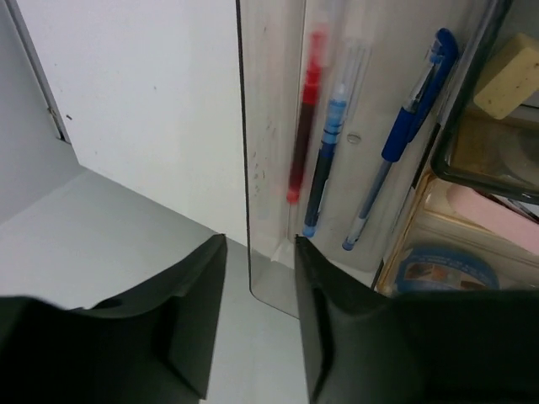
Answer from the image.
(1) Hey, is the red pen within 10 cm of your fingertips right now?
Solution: yes
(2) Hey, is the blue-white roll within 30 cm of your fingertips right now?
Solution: yes
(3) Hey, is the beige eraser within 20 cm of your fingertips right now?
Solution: yes
